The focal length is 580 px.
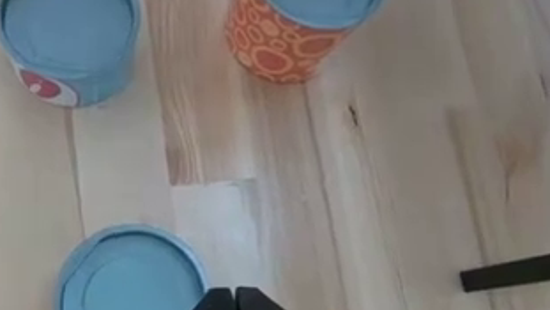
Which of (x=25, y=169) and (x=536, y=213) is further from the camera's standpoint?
(x=536, y=213)

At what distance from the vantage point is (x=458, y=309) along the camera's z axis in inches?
11.82

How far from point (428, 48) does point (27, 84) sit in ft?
0.71

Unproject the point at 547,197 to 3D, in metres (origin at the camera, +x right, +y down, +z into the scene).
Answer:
(0.144, 0.024, 0.335)

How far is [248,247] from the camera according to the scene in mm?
280

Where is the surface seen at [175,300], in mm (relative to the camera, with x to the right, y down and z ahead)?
(-42, 61, 237)

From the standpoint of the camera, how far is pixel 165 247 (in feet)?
0.78

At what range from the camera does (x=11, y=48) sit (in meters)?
0.24

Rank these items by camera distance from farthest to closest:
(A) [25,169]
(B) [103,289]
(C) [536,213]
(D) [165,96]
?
(C) [536,213], (D) [165,96], (A) [25,169], (B) [103,289]

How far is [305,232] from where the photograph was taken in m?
0.29

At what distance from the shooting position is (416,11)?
13.76 inches

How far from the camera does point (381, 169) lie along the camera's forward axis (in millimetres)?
313

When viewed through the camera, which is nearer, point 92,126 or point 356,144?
point 92,126

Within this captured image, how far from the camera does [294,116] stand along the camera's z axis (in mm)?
309

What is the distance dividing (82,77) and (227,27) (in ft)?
0.29

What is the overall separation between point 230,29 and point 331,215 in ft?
0.35

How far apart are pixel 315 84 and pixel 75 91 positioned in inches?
4.98

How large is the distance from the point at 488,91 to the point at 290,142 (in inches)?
4.72

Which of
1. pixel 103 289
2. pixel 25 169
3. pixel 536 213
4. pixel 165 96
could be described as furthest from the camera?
pixel 536 213

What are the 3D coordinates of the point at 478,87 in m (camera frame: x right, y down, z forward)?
(0.109, -0.036, 0.345)

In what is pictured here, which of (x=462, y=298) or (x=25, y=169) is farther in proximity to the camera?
(x=462, y=298)

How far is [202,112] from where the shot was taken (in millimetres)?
295

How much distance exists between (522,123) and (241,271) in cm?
18.1
